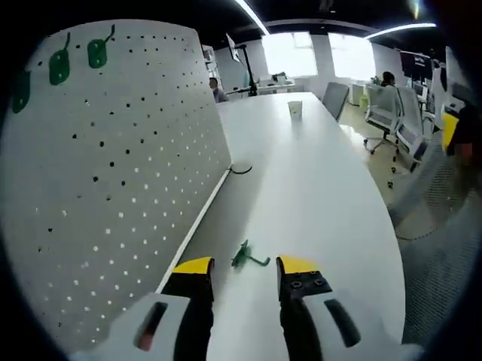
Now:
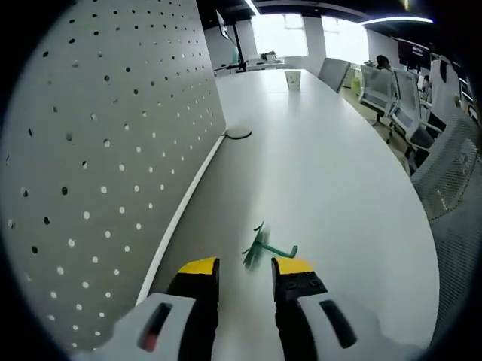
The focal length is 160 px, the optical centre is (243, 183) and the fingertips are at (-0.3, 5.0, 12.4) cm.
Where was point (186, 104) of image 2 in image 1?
[191, 137]
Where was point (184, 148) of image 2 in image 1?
[192, 182]
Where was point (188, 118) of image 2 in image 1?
[194, 151]
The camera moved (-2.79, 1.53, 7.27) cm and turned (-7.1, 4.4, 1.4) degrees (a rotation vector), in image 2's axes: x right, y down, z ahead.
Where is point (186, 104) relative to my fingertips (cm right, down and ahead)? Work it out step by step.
In image 1: (191, 137)
Lens distortion: too large to triangulate
Depth by eye ~ 18.6 cm
Right of the camera ~ -7.7 cm
Down from the camera ~ -10.8 cm
From the fingertips = (right, down, depth) - fingertips = (-7.7, -10.8, 18.6) - (-0.3, 5.0, 12.4) = (-7.4, -15.8, 6.2) cm
Would the fingertips close on that exact spot? no
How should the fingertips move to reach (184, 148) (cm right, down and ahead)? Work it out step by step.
In image 1: (192, 182)
Lens distortion: too large to triangulate
Depth by eye ~ 19.6 cm
Right of the camera ~ -7.7 cm
Down from the camera ~ -4.6 cm
From the fingertips = (right, down, depth) - fingertips = (-7.7, -4.6, 19.6) - (-0.3, 5.0, 12.4) = (-7.4, -9.6, 7.2) cm
Would the fingertips close on that exact spot? no
